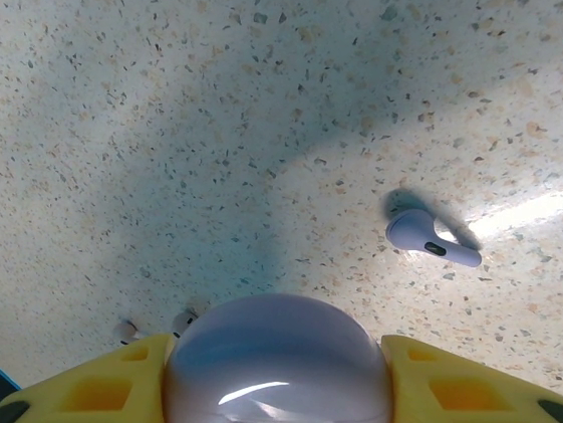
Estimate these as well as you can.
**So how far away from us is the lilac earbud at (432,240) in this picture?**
0.128 m.

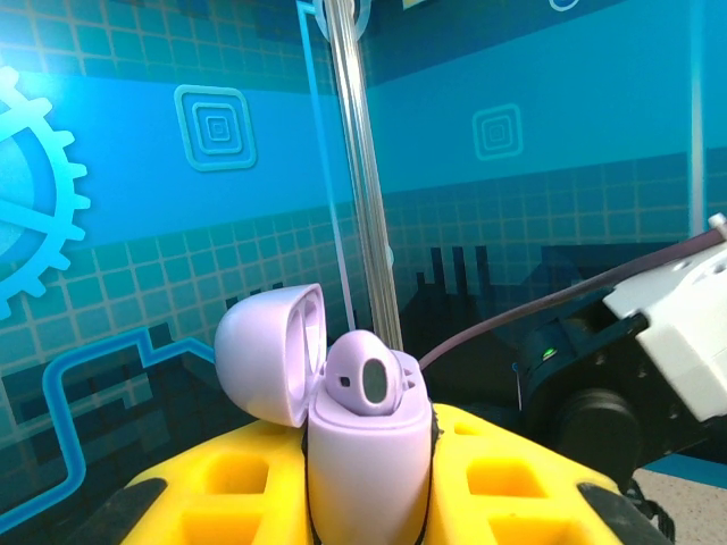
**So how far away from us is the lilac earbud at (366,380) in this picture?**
0.068 m.

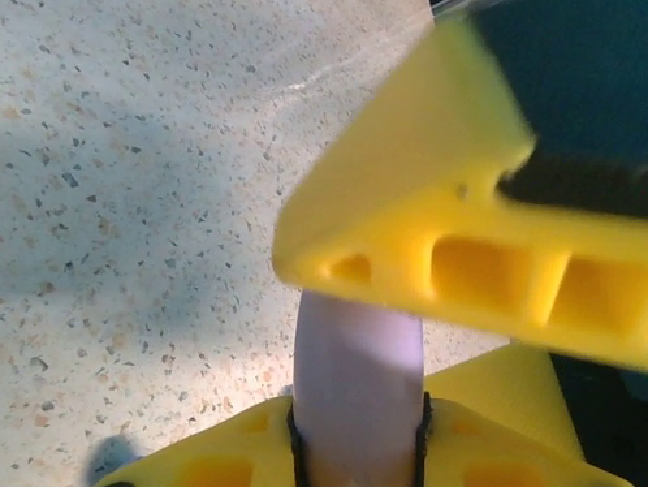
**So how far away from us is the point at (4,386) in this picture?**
0.120 m.

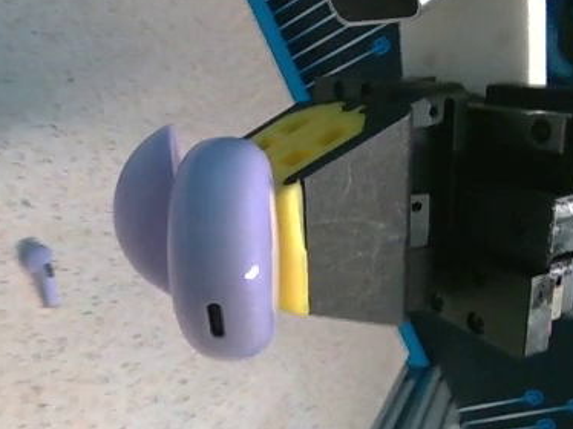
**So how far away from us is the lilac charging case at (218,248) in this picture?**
0.115 m.

